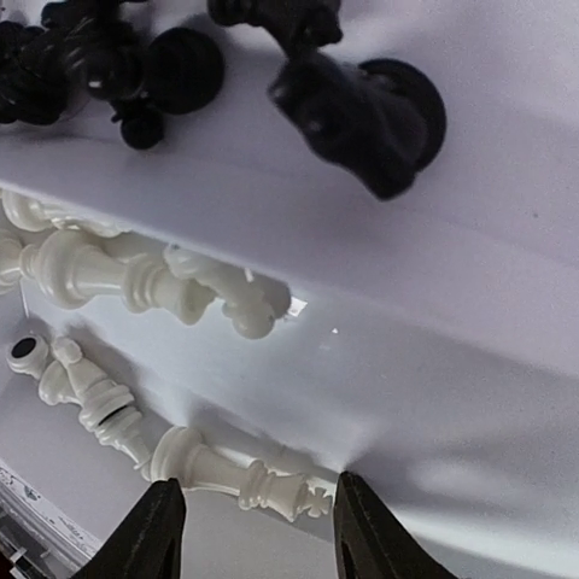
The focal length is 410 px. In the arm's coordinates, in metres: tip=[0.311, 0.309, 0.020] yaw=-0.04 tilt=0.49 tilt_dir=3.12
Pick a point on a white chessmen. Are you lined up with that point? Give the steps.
White chessmen: pixel (183, 458)
Where the gripper would land: (260, 493)
Offset right in the picture ≈ -0.022 m
Offset up in the picture ≈ 0.002 m
Picture right, in the arm's axes = (cos(yaw), sin(yaw)) = (cos(-0.04), sin(-0.04)) = (0.999, -0.040)
Picture up, in the arm's axes = (-sin(yaw), cos(yaw)) = (0.040, 0.999)
Move = offset right × picture right + offset up × picture up = -0.022 × (0.999, -0.040) + 0.002 × (0.040, 0.999) = (-0.022, 0.003) m
Target = tip + move = (0.311, 0.309) + (-0.022, 0.003) = (0.289, 0.312) m
Distance to move = √((-0.022)² + 0.003²) = 0.022 m
Lined up (within 0.02 m)? 0.022 ≥ 0.02, so no
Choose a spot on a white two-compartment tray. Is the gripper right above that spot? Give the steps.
White two-compartment tray: pixel (451, 364)
Where the gripper would land: (260, 493)
Offset right in the picture ≈ 0.035 m
Offset up in the picture ≈ 0.044 m
Picture right, in the arm's axes = (cos(yaw), sin(yaw)) = (cos(-0.04), sin(-0.04)) = (0.999, -0.040)
Picture up, in the arm's axes = (-sin(yaw), cos(yaw)) = (0.040, 0.999)
Move = offset right × picture right + offset up × picture up = 0.035 × (0.999, -0.040) + 0.044 × (0.040, 0.999) = (0.037, 0.043) m
Target = tip + move = (0.311, 0.309) + (0.037, 0.043) = (0.348, 0.352) m
Distance to move = √(0.037² + 0.043²) = 0.057 m
Lined up (within 0.02 m)? 0.057 ≥ 0.02, so no
